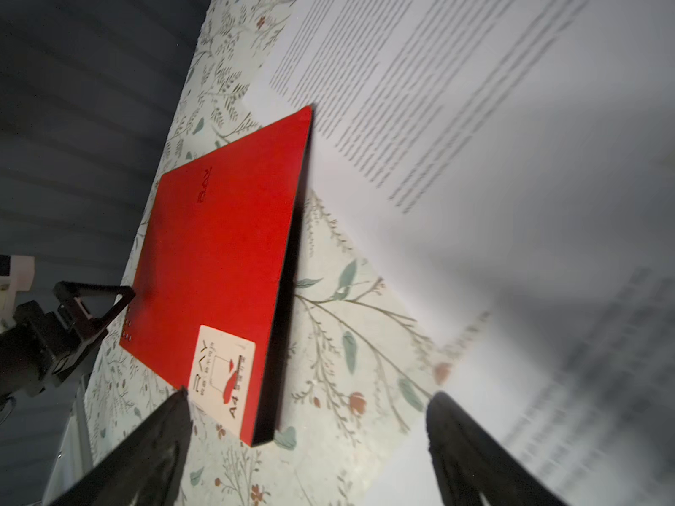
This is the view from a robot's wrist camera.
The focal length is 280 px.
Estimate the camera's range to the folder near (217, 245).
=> Approximately 26.3 centimeters.
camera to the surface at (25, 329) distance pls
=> Approximately 25.7 centimeters.
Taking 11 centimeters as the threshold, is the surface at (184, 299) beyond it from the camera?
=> Yes.
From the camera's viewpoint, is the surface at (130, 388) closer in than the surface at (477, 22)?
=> No.
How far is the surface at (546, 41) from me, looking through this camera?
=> Approximately 14.0 centimeters.
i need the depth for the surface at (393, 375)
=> Approximately 15.4 centimeters.
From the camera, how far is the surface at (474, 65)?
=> Approximately 15.8 centimeters.
